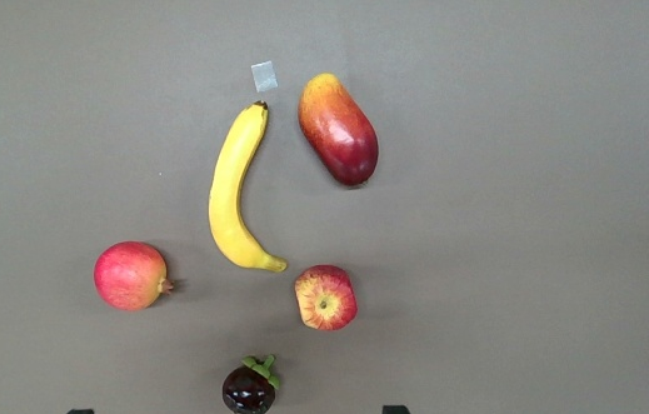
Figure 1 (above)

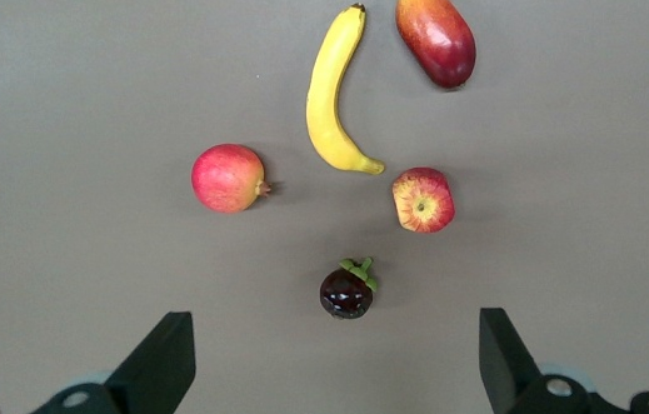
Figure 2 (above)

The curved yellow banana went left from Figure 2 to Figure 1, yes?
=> yes
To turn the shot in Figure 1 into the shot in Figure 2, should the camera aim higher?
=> no
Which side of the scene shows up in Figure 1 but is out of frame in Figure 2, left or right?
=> right
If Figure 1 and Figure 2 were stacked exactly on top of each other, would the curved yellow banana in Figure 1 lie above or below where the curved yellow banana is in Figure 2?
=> below
